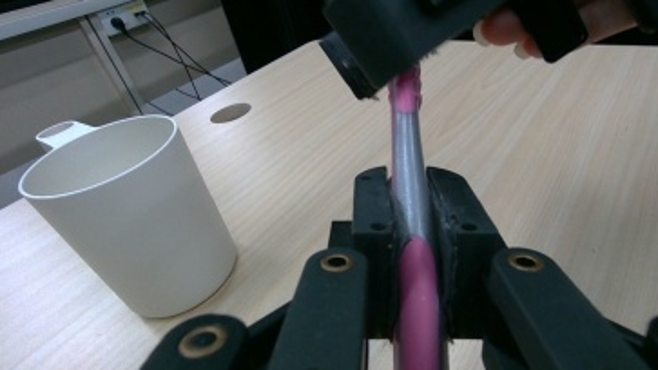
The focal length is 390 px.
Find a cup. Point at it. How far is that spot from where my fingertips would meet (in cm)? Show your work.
Where the fingertips would meet: at (411, 194), depth ≈ 11.2 cm
Cup: at (115, 187), depth ≈ 17.4 cm
Forward = object depth − fingertip depth = 17.4 − 11.2 = 6.2 cm
Right of the fingertips ≈ -12.6 cm
Down from the fingertips ≈ 0.1 cm
Total distance = √(forward² + right² + down²) = √(6.2² + (-12.6)² + 0.1²) = 14.0 cm
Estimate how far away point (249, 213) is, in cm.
29.4
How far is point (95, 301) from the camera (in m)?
0.245
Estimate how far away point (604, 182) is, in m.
0.254
